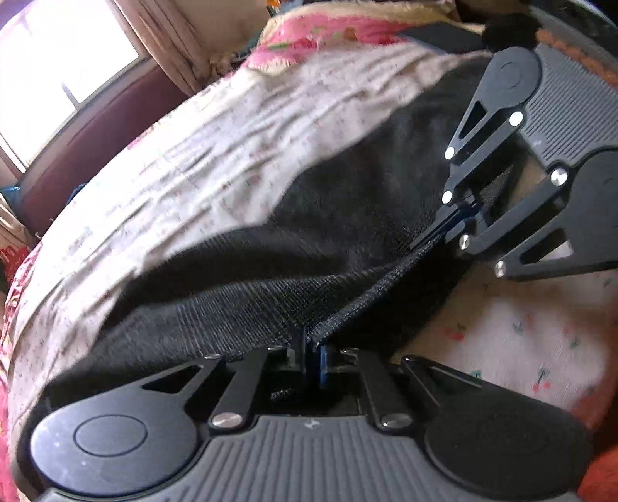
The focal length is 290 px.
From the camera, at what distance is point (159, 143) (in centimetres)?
68.3

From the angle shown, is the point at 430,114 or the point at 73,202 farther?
the point at 73,202

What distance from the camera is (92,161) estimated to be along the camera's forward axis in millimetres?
1531

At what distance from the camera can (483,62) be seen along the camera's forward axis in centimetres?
30.4

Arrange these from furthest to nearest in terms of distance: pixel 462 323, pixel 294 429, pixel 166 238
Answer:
pixel 166 238 → pixel 462 323 → pixel 294 429

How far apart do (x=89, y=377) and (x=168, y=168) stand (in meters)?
0.460

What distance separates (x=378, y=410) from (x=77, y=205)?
1.192 metres

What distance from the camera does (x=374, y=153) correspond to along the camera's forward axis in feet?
0.825

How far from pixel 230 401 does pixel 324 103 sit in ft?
1.527

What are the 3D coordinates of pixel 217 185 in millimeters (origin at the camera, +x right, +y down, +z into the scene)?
(-122, -106, 348)

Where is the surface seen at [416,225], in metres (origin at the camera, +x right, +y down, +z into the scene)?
(0.071, -0.028, 0.185)

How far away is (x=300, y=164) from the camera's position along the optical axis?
1.008 ft

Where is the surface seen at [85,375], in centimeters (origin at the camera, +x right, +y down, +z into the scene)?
(-17.0, 8.1, 15.4)

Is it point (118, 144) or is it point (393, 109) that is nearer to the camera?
point (393, 109)

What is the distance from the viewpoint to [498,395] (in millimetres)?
61

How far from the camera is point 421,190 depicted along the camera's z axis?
0.679 ft

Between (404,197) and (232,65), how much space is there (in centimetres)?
194.8

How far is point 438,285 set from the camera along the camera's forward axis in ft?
0.501

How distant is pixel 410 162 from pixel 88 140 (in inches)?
89.03

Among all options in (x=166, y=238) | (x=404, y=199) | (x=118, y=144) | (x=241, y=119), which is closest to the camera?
(x=404, y=199)

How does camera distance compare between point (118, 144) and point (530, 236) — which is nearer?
point (530, 236)

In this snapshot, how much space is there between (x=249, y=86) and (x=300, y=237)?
25.98 inches

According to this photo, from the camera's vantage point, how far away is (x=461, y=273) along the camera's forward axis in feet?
0.515
